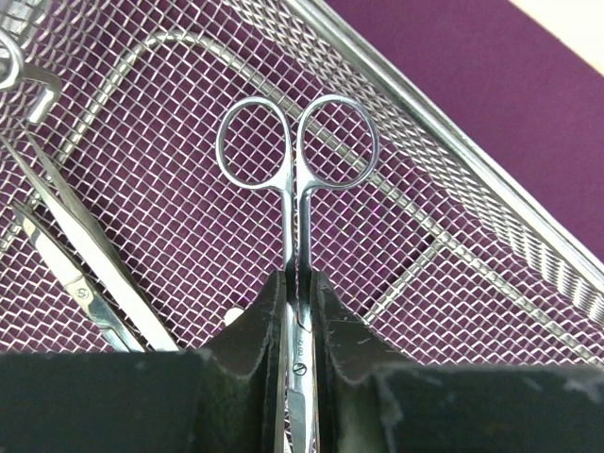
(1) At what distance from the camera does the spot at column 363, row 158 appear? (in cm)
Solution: 18
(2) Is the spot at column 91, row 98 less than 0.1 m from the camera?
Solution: no
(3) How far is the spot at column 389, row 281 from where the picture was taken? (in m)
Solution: 0.19
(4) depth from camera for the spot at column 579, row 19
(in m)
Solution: 0.17
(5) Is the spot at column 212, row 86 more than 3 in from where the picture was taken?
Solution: yes
